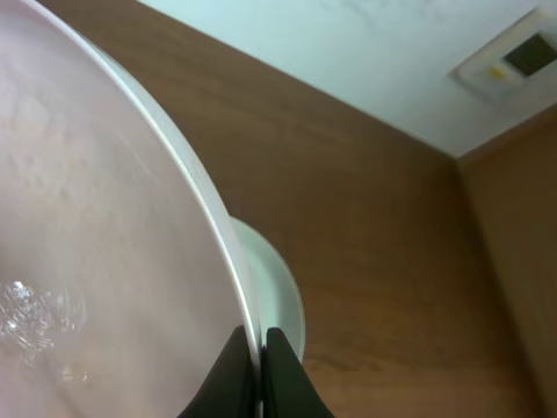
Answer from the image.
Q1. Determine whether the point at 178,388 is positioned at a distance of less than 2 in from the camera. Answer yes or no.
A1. no

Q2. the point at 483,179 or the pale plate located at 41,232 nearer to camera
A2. the pale plate located at 41,232

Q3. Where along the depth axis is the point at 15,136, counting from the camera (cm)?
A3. 11.1 cm

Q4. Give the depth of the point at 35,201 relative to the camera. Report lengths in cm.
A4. 11.7 cm

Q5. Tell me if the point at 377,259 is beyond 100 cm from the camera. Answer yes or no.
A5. no

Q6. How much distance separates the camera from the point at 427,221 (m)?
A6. 0.638 m

